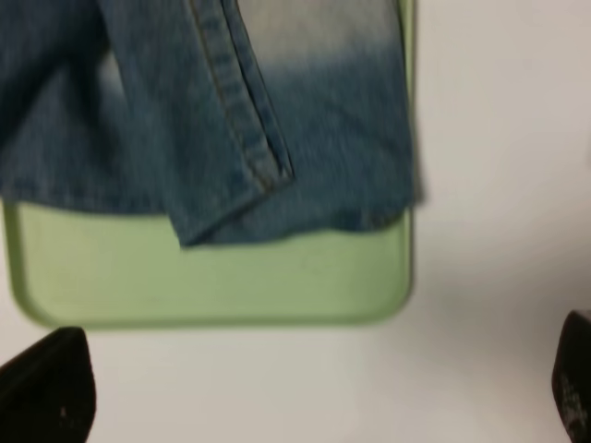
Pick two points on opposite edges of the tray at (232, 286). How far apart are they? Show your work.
True size ≈ 26.6 cm
Opposite edges: (7, 264), (412, 272)
Apparent size = √((412 − 7)² + (272 − 264)²) = 405 px
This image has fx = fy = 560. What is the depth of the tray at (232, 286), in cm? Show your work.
Distance = focal length × true size / apparent size = 560 × 26.6 / 405 = 36.8 cm
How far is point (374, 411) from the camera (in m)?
0.376
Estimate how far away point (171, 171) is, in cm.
33.2
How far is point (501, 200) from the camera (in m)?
0.351
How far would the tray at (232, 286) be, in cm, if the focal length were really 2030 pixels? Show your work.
Distance = focal length × true size / apparent size = 2030 × 26.6 / 405 = 133.3 cm
